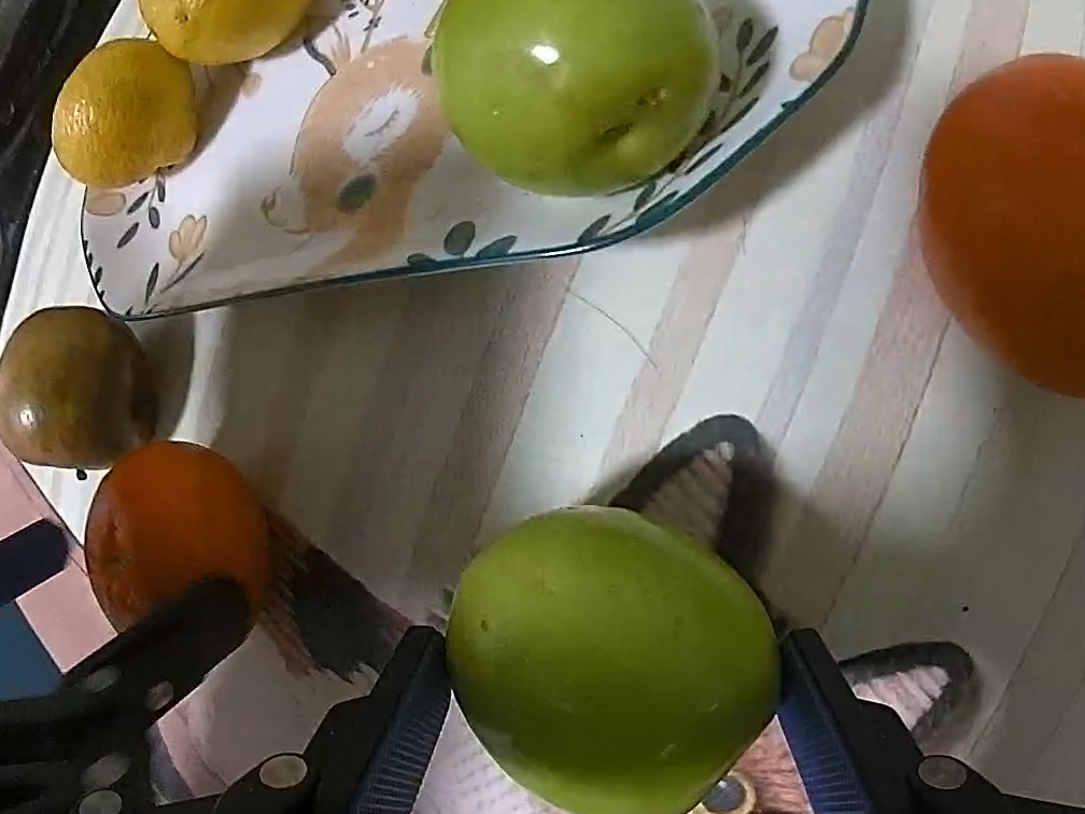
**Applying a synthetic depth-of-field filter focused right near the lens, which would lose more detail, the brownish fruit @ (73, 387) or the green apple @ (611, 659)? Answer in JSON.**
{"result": "the brownish fruit"}

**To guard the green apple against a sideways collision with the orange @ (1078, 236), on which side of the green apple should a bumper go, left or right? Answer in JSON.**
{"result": "right"}

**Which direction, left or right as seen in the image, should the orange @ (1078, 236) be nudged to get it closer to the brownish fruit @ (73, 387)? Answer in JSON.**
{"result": "left"}

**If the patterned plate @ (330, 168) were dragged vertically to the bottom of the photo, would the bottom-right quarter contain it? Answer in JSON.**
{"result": "no"}

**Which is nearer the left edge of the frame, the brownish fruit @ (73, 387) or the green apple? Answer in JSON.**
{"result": "the brownish fruit"}

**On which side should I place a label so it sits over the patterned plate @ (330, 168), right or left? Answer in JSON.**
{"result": "left"}

